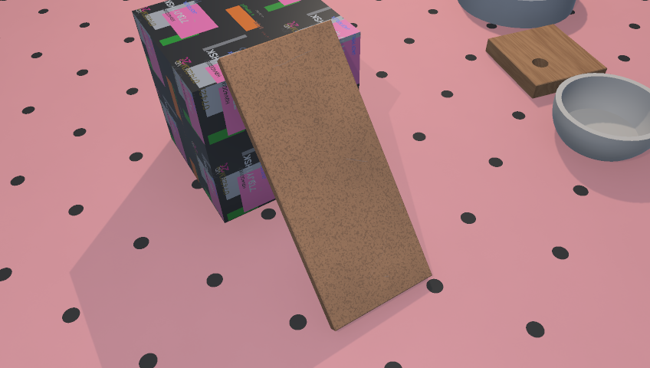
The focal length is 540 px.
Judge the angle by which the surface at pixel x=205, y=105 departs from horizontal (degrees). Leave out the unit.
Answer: 90
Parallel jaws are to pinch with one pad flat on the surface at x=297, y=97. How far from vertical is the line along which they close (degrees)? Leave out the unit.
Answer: 46
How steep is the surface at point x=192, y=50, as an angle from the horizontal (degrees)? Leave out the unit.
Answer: 0
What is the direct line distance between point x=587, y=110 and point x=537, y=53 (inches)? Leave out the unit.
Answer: 2.4
